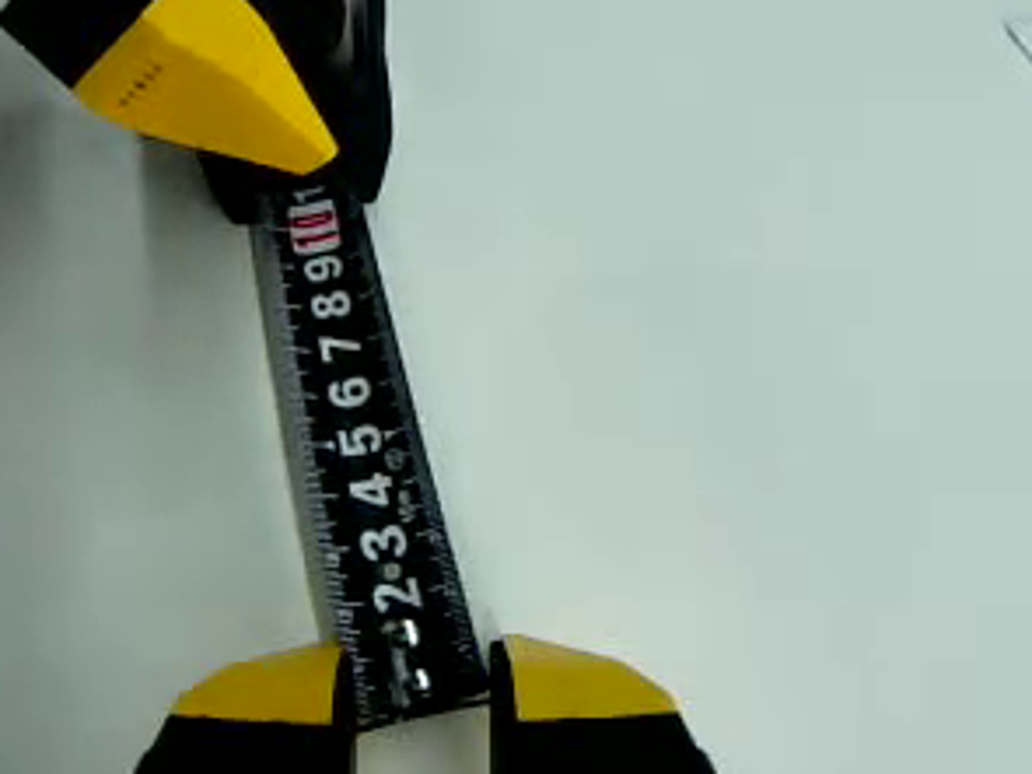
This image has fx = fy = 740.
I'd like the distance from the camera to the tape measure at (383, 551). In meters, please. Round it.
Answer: 0.12m
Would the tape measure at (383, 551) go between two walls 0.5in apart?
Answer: no
